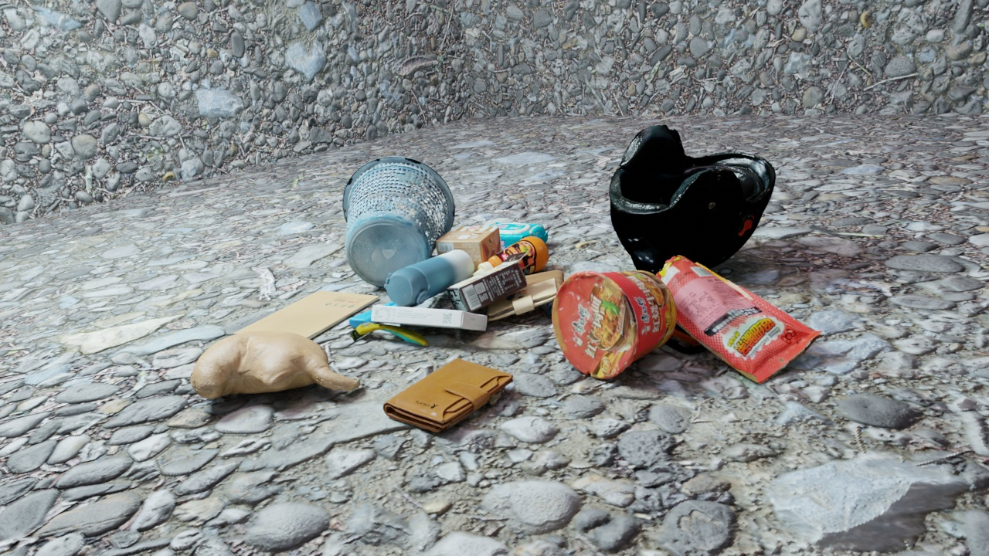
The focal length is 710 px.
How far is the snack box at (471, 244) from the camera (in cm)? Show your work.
Opposite edges: (436, 248), (502, 248)
True span ~ 12.5 cm
Span in the image = 502 - 436 = 66 px
Depth = focal length * true span / span in the image = 710 * 12.5 / 66 = 134.5 cm
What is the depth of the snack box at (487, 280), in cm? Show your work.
Opposite edges: (453, 303), (522, 269)
True span ~ 12.3 cm
Span in the image = sqrt((522 - 453)**2 + (303 - 269)**2) = 77 px
Depth = focal length * true span / span in the image = 710 * 12.3 / 77 = 113.4 cm
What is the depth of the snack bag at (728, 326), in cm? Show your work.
Opposite edges: (657, 272), (799, 354)
True span ~ 21.2 cm
Span in the image = sqrt((799 - 657)**2 + (354 - 272)**2) = 164 px
Depth = focal length * true span / span in the image = 710 * 21.2 / 164 = 91.8 cm
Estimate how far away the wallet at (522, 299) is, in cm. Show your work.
Opposite edges: (487, 313), (561, 281)
True span ~ 12.8 cm
Span in the image = sqrt((561 - 487)**2 + (313 - 281)**2) = 81 px
Depth = focal length * true span / span in the image = 710 * 12.8 / 81 = 112.2 cm
